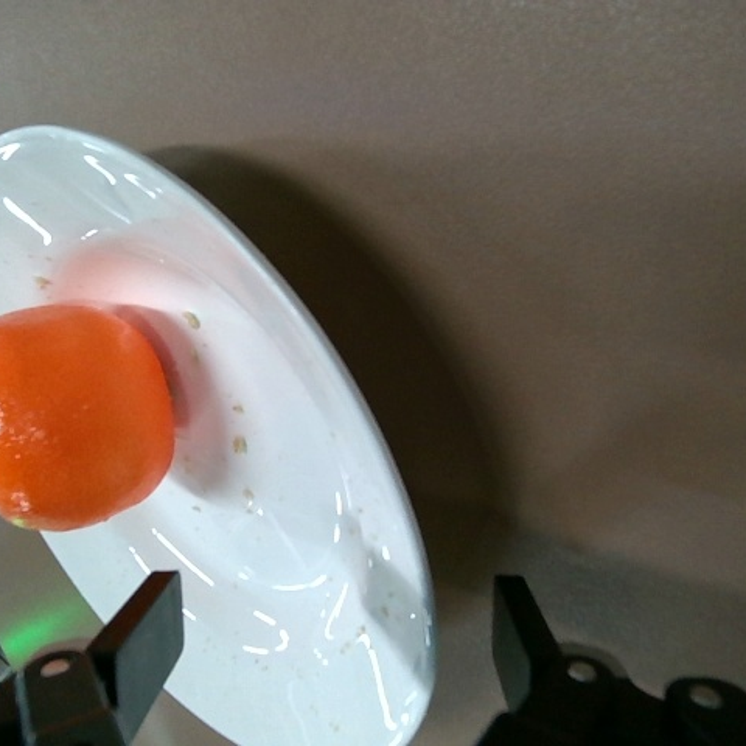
Which way the plate at (278, 513) moves to reach the orange at (61, 384), left or right in the image: left.
Sliding the orange at (61, 384) over to the plate at (278, 513) would move it in the image in this vertical direction: down.
